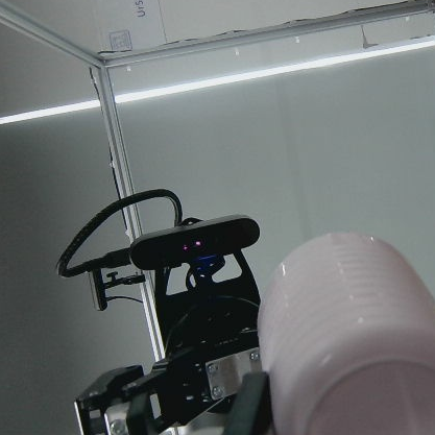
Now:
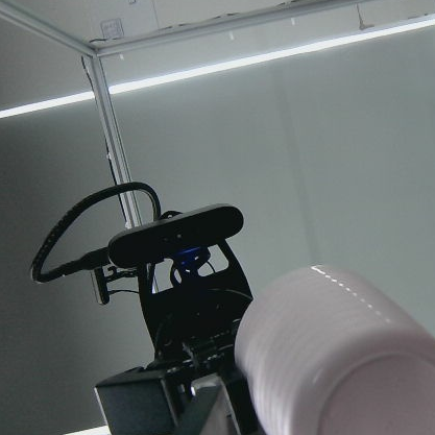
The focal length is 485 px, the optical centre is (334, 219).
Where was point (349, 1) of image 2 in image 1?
[353, 22]
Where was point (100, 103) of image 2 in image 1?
[106, 112]
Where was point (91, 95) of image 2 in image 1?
[97, 104]
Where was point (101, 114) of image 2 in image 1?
[106, 122]
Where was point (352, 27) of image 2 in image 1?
[355, 46]
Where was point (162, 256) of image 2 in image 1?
moved
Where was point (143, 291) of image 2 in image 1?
moved
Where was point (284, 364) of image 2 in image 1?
moved
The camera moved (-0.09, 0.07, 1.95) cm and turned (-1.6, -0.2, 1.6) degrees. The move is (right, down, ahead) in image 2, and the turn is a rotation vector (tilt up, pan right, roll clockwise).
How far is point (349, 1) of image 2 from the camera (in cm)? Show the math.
Match in image 1: (353, 22)
Lens distortion: small
Without the rotation = (353, 22) rotated by (1.6, 0.2, -1.6) degrees = (349, 6)
Parallax in y = 6 - 1 = 5 px, too small to triangulate
Depth: about 131.0 cm
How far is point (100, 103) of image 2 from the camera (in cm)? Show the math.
Match in image 1: (106, 112)
Lens distortion: small
Without the rotation = (106, 112) rotated by (1.6, 0.2, -1.6) degrees = (104, 104)
Parallax in x = 104 - 100 = 4 px, too small to triangulate
Depth: about 129.3 cm
